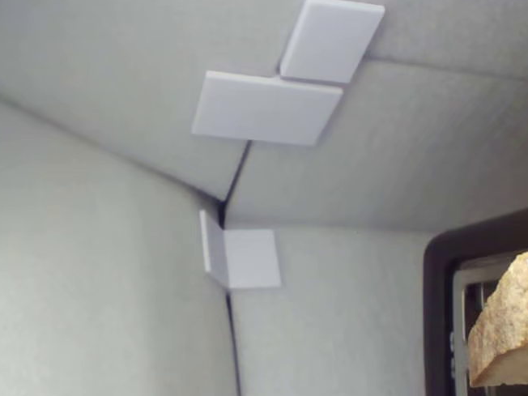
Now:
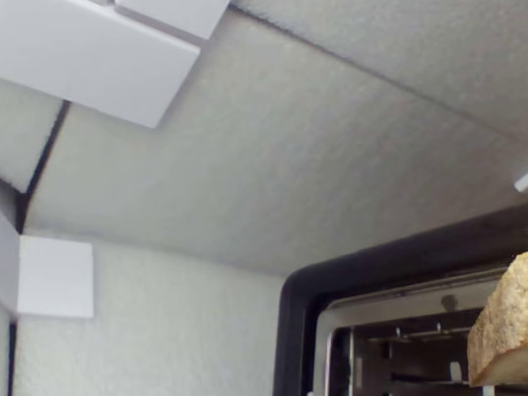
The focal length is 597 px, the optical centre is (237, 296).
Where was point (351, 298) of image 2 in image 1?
[478, 259]
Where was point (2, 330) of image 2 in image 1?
[222, 302]
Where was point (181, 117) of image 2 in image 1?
[333, 133]
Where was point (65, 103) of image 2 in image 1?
[249, 141]
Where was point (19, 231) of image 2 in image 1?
[222, 227]
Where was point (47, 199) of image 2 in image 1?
[239, 203]
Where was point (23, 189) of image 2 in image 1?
[223, 198]
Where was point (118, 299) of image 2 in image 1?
[297, 269]
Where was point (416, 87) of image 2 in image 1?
[525, 77]
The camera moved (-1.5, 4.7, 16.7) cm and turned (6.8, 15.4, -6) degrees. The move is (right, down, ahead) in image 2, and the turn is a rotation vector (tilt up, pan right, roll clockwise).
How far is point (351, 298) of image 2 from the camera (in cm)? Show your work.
Match in image 1: (478, 259)
Lens distortion: small
Without the rotation = (478, 259) rotated by (-6.8, -15.4, 6) degrees = (305, 346)
Parallax in y = 346 − 298 = 48 px
Pixels from centre = 346 − 296 = 50 px
Depth = (focal length × move down − pixels from centre × move ahead) / parallax = (597 × 4.7 − 50 × 16.7) / 48 = (2805.9 − 835) / 48 = 1970.9 / 48 = 41.1 cm
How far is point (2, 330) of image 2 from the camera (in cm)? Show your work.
Match in image 1: (222, 302)
Lens distortion: small
Without the rotation = (222, 302) rotated by (-6.8, -15.4, 6) degrees = (51, 365)
Parallax in x = 51 − 2 = 49 px
Pixels from centre = 51 − 237 = -186 px
Depth = (focal length × move right − pixels from centre × move ahead) / parallax = (597 × (-1.5) − (-186) × 16.7) / 49 = (-895.5 − (-3106.2)) / 49 = 2210.7 / 49 = 45.1 cm
